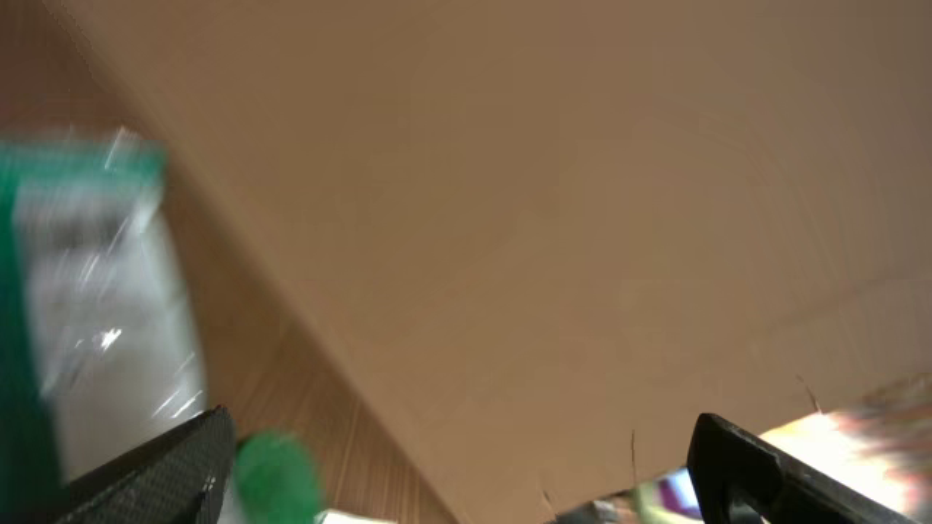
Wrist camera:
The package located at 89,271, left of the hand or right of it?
left
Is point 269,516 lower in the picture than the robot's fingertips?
yes
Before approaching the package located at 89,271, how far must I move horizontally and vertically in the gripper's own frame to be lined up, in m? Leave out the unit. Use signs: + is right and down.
[-0.223, 0.051]
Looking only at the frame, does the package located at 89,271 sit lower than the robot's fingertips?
no
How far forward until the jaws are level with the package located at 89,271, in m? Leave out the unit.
0.177
